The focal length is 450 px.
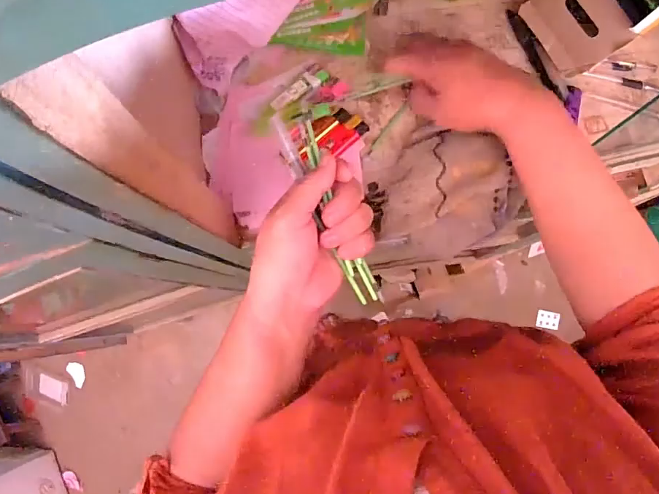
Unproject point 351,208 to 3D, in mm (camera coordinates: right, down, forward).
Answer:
(17, -31, 361)

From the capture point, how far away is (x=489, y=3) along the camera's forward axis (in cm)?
44.1

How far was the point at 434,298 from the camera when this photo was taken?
3.800 ft

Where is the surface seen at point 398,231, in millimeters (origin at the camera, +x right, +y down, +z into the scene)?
(66, -15, 428)

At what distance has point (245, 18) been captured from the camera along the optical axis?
399 millimetres

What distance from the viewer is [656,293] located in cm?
25.9

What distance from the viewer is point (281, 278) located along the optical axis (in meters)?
0.35

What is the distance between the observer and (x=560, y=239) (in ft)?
1.07

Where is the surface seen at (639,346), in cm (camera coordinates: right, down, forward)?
(21.2, 7.5, 25.3)

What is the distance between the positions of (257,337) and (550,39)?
0.42 metres

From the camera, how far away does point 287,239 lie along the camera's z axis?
348 mm

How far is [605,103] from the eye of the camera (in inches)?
16.95

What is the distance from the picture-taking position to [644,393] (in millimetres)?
203
